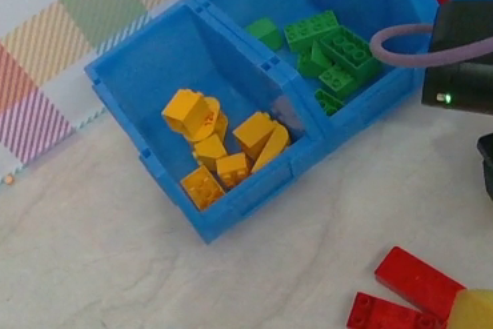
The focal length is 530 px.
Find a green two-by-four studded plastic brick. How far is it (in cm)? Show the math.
Location: (308, 31)
Endpoints: (287, 42), (337, 24)
Size in pixels = sqrt((337 - 287)**2 + (42 - 24)**2) = 53 px
Actual size ~ 6.2 cm
Distance = focal length * actual size / size in pixels = 530 * 6.2 / 53 = 62.0 cm
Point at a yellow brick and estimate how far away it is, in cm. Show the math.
Location: (251, 135)
Endpoints: (241, 147), (273, 121)
Size in pixels = sqrt((273 - 241)**2 + (147 - 121)**2) = 41 px
Actual size ~ 4.4 cm
Distance = focal length * actual size / size in pixels = 530 * 4.4 / 41 = 56.9 cm
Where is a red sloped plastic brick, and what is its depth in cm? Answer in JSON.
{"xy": [391, 324], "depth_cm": 41.2}
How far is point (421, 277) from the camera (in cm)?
42.5
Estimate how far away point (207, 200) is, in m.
0.548
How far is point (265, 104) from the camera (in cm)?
57.3
